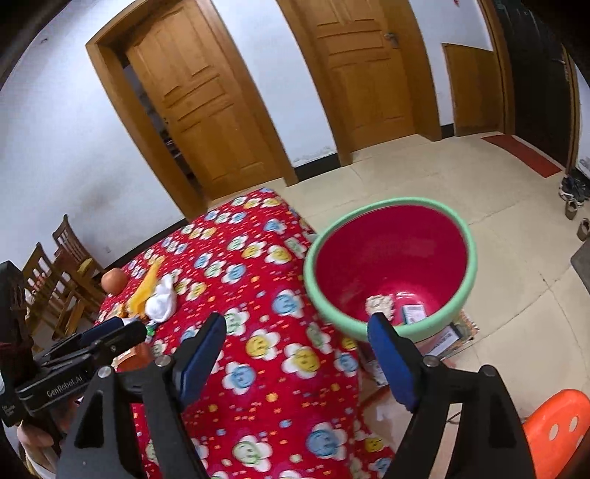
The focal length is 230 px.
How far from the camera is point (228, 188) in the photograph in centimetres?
192.8

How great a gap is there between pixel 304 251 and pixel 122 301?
44.0 cm

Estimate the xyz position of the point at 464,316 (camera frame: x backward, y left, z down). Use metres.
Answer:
(-0.390, -0.378, 0.135)

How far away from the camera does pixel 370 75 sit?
50.69 inches

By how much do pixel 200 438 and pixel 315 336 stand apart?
178mm

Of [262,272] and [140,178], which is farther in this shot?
[140,178]

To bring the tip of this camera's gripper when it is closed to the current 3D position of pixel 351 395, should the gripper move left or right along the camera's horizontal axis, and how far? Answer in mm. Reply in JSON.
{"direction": "right", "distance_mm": 60}

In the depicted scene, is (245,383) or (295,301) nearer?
(245,383)

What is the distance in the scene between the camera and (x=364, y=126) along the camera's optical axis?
5.236 ft

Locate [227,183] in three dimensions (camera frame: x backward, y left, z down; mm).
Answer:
(-1900, 615, -651)

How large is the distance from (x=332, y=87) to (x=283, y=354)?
1.690m

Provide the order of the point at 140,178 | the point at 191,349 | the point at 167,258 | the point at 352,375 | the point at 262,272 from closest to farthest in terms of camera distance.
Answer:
1. the point at 191,349
2. the point at 352,375
3. the point at 262,272
4. the point at 167,258
5. the point at 140,178

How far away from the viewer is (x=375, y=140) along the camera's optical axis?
5.545ft

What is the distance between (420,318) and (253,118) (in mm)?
1664

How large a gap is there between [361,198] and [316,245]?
1047mm

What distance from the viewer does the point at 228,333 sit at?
0.257 metres

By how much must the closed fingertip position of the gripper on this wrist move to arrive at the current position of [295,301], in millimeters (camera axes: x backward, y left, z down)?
(-133, 2, 17)

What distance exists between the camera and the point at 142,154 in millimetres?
1285

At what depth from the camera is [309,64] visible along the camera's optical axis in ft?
3.501

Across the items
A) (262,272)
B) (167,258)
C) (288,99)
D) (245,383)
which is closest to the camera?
(245,383)

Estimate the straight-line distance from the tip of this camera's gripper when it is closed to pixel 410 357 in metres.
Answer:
0.071

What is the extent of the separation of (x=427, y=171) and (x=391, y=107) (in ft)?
2.443

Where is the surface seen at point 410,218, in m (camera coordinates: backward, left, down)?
(-0.350, -0.197, -0.064)

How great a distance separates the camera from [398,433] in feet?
1.476

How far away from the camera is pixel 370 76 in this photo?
50.87 inches

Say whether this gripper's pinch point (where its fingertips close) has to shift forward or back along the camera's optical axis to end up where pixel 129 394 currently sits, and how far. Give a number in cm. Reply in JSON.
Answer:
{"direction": "back", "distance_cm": 7.3}

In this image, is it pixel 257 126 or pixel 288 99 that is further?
pixel 257 126
